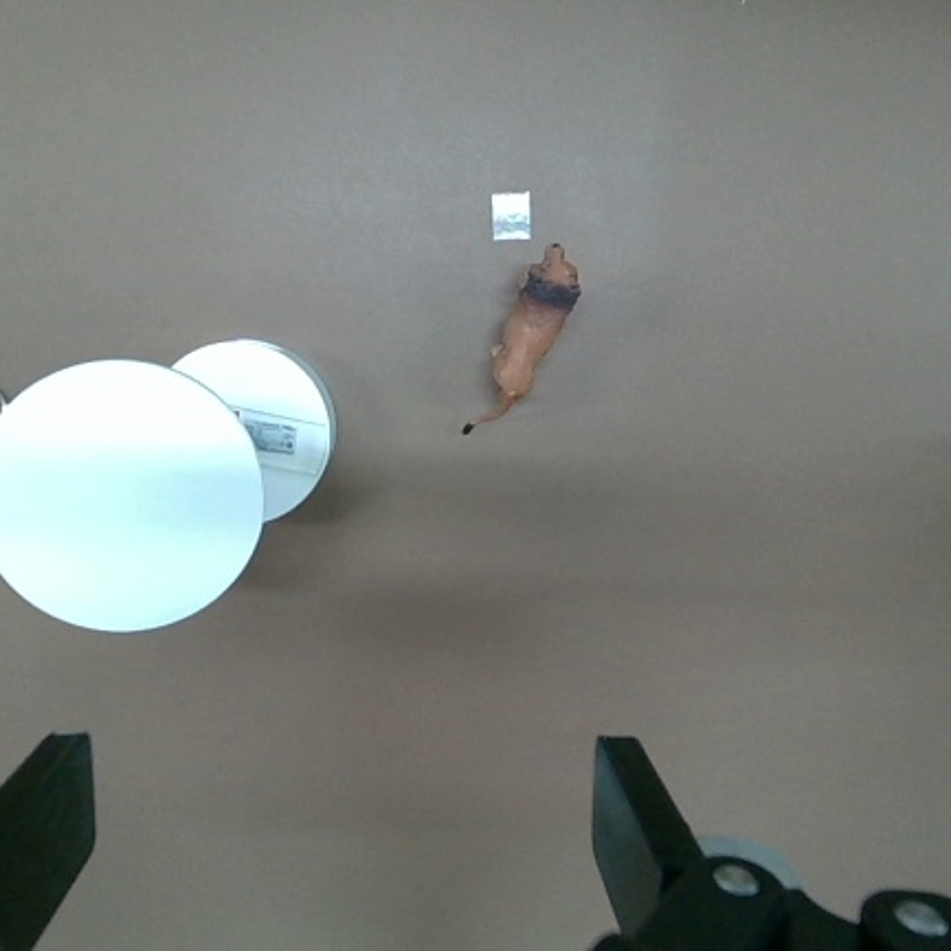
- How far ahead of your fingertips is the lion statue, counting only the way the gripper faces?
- Around 34.8 centimetres.
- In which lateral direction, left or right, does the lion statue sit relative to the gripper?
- Right.
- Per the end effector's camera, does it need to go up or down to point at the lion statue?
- Up.
